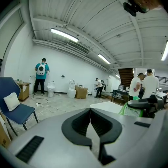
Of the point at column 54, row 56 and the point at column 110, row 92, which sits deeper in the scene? I'd go with the point at column 110, row 92.
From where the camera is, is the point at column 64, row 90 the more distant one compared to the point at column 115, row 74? no
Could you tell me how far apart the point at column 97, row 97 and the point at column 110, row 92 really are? Best guess: 308cm.
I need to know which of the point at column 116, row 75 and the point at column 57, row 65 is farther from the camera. The point at column 116, row 75, by depth.
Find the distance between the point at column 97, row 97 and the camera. Roughly 387cm from the viewpoint.
